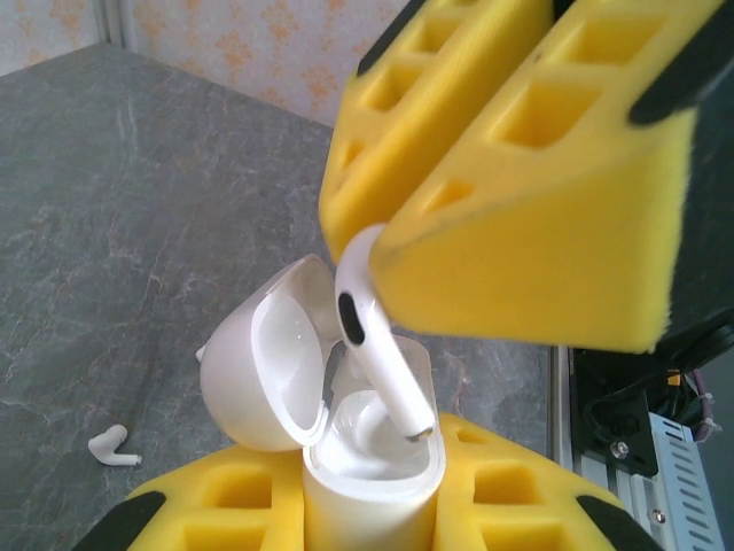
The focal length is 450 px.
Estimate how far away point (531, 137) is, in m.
0.061
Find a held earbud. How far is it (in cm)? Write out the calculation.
Pixel: (369, 327)
Edge pixels: (352, 239), (406, 437)
Apparent span = √((406 - 352)² + (437 - 239)²) = 205 px
Actual span ≈ 3.0 cm
Distance from the camera = focal length · actual span / apparent span = 450 · 3.0 / 205 = 6.6 cm
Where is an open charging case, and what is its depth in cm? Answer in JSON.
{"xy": [373, 488], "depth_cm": 5.9}
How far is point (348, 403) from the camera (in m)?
0.069
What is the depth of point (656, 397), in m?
0.436
